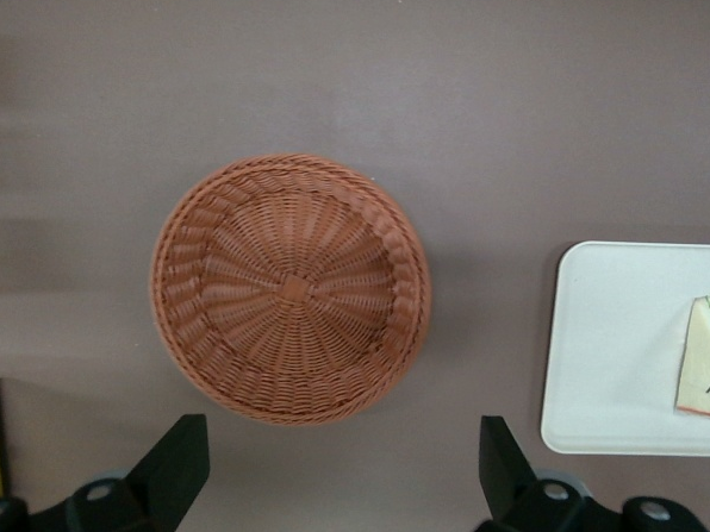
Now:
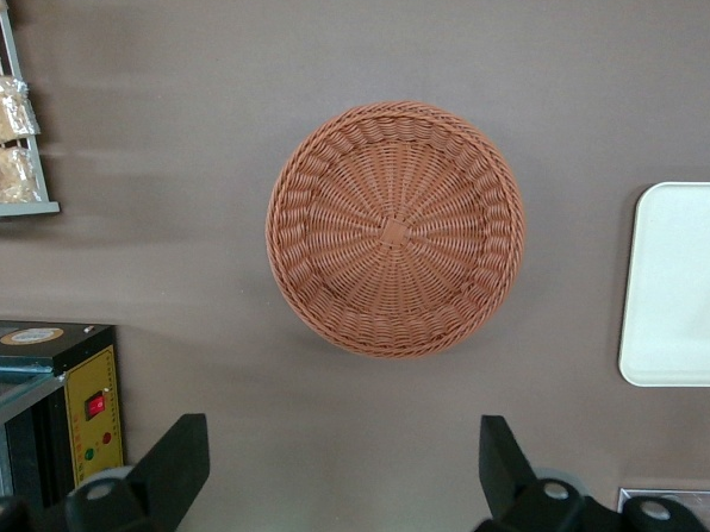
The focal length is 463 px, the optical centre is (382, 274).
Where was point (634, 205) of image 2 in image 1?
[556, 264]
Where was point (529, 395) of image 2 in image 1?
[446, 460]
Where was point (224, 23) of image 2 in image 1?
[110, 58]
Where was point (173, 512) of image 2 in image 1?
on the gripper
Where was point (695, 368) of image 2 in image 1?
[621, 435]
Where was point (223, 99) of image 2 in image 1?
[111, 140]
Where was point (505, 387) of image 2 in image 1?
[420, 450]
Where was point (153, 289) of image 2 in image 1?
[39, 341]
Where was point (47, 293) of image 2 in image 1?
out of view
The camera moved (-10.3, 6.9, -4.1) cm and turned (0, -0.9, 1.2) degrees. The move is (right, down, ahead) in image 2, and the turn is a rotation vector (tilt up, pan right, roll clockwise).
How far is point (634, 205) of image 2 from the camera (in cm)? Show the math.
Match in image 1: (556, 264)
Lens distortion: small
With the camera's turn undone = (556, 264) rotated by (0, 0.9, -1.2) degrees = (564, 260)
Shift in x = 564 − 634 = -70 px
Pixels from centre = 564 − 382 = 182 px
Depth = (focal length × move right − pixels from centre × move ahead) ÷ shift = (463 × (-10.3) − 182 × (-4.1)) ÷ (-70) = (-4768.9 − (-746.2)) ÷ (-70) = -4022.7 ÷ (-70) = 57.5 cm
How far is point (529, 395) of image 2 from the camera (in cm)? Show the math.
Match in image 1: (446, 460)
Lens distortion: small
With the camera's turn undone = (446, 460) rotated by (0, 0.9, -1.2) degrees = (457, 459)
Shift in x = 457 − 529 = -72 px
Pixels from centre = 457 − 382 = 75 px
Depth = (focal length × move right − pixels from centre × move ahead) ÷ shift = (463 × (-10.3) − 75 × (-4.1)) ÷ (-72) = (-4768.9 − (-307.5)) ÷ (-72) = -4461.4 ÷ (-72) = 62.0 cm
